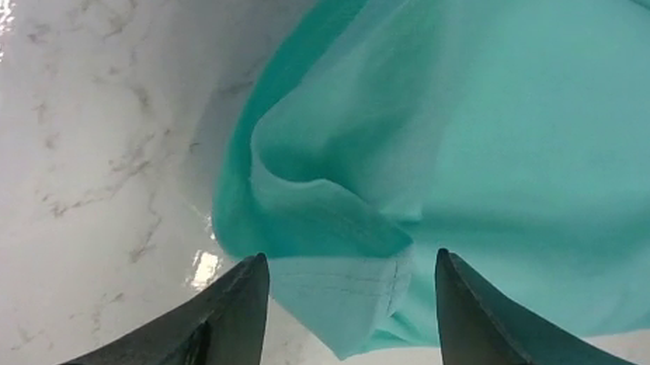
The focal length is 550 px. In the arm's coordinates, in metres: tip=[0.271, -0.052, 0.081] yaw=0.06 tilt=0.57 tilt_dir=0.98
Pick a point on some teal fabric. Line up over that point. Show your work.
Teal fabric: pixel (538, 77)
Going straight down, the gripper lands at: (306, 206)
Offset right in the image ≈ 0.113 m
Offset up in the image ≈ 0.026 m
Image right, in the arm's axes = (cos(yaw), sin(yaw)) = (cos(0.06), sin(0.06)) = (0.998, 0.060)
Image up, in the arm's axes = (-sin(yaw), cos(yaw)) = (-0.060, 0.998)
Move = offset right · image right + offset up · image up = 0.113 · (0.998, 0.060) + 0.026 · (-0.060, 0.998) = (0.111, 0.033) m
Goal = tip + move = (0.271, -0.052) + (0.111, 0.033) = (0.382, -0.019) m
Distance to move = √(0.111² + 0.033²) = 0.116 m
Lined up before the move (within 0.02 m)? 0.116 ≥ 0.02, so no
